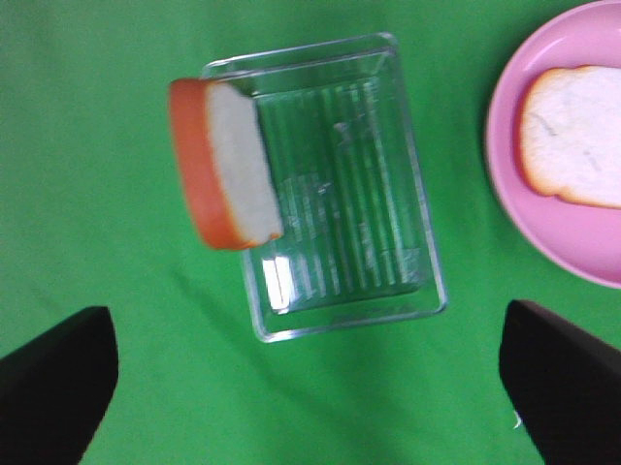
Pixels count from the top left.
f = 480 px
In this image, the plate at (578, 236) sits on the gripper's right.
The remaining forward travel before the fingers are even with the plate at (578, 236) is 23.5 centimeters.
